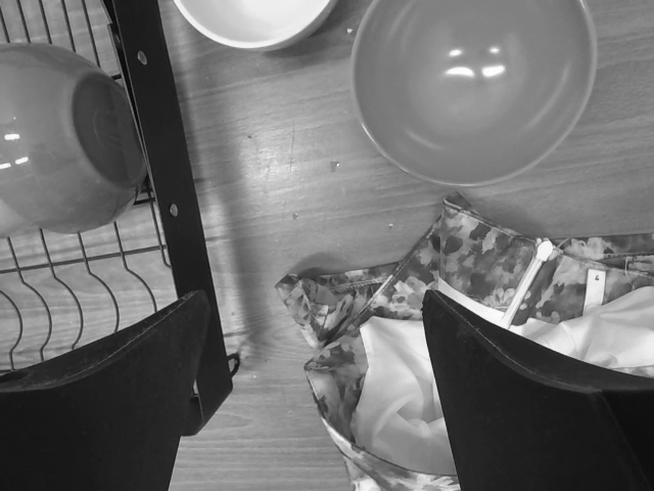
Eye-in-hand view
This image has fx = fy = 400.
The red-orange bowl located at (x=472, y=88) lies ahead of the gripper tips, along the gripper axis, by 13.7 centimeters.
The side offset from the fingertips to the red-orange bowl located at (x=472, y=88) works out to 9.0 centimeters right.
